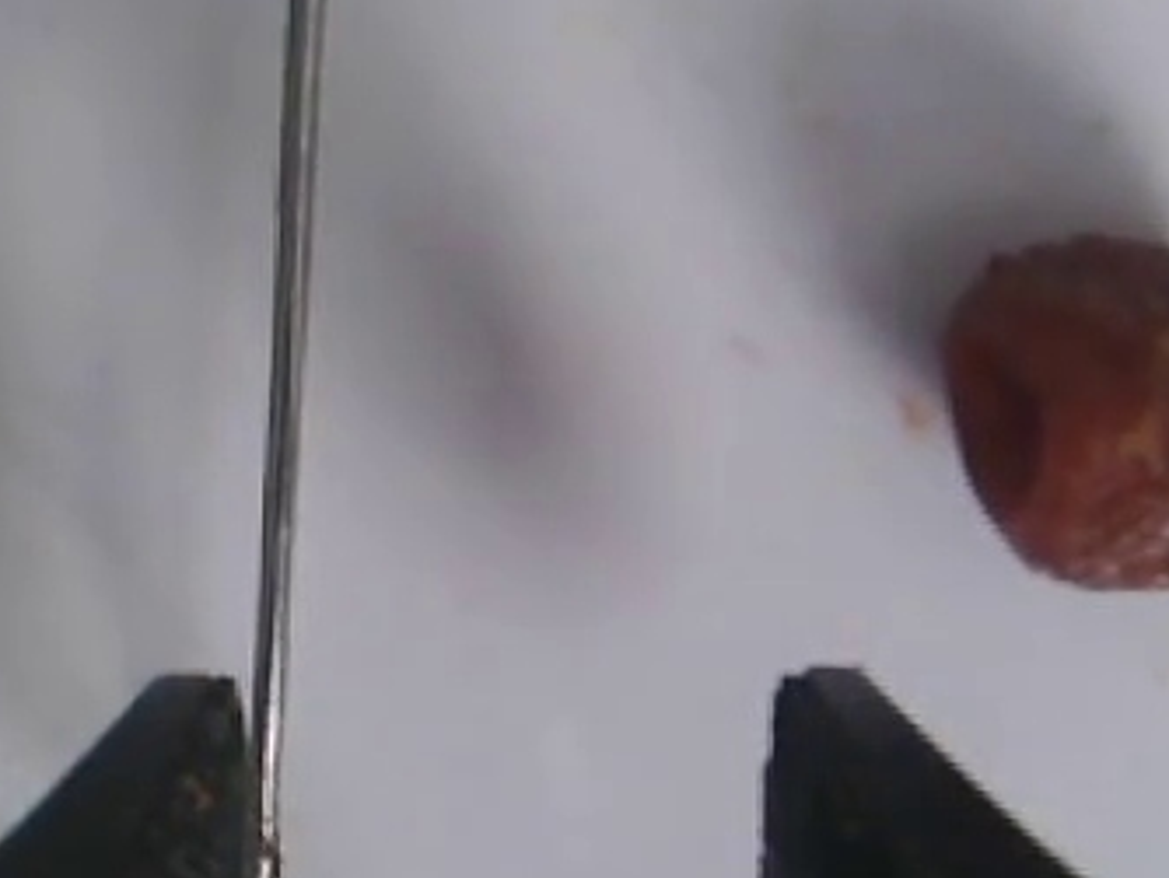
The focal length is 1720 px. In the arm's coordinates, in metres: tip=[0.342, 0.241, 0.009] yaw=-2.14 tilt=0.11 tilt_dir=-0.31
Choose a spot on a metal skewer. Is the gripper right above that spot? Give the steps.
Metal skewer: at (285, 257)
Spot straight below the gripper: (517, 669)
Gap right in the picture ≈ -0.019 m
Gap up in the picture ≈ 0.034 m
Picture right, in the arm's axes = (cos(yaw), sin(yaw)) = (cos(-2.14), sin(-2.14)) = (-0.539, -0.842)
Picture up, in the arm's axes = (-sin(yaw), cos(yaw)) = (0.842, -0.539)
Move = gap right * picture right + gap up * picture up = -0.019 * (-0.539, -0.842) + 0.034 * (0.842, -0.539) = (0.039, -0.002) m
New position = tip + move = (0.342, 0.241) + (0.039, -0.002) = (0.381, 0.239) m
Distance to move = sqrt(0.039^2 + (-0.002)^2) = 0.039 m
Lined up (within 0.02 m)? 0.039 >= 0.02, so no
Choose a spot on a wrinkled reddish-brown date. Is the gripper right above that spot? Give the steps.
Wrinkled reddish-brown date: at (1156, 421)
Spot straight below the gripper: (517, 669)
Gap right in the picture ≈ 0.040 m
Gap up in the picture ≈ 0.030 m
Picture right, in the arm's axes = (cos(yaw), sin(yaw)) = (cos(-2.14), sin(-2.14)) = (-0.539, -0.842)
Picture up, in the arm's axes = (-sin(yaw), cos(yaw)) = (0.842, -0.539)
Move = gap right * picture right + gap up * picture up = 0.040 * (-0.539, -0.842) + 0.030 * (0.842, -0.539) = (0.004, -0.050) m
New position = tip + move = (0.342, 0.241) + (0.004, -0.050) = (0.346, 0.191) m
Distance to move = sqrt(0.004^2 + (-0.050)^2) = 0.050 m
Lined up (within 0.02 m)? 0.050 >= 0.02, so no
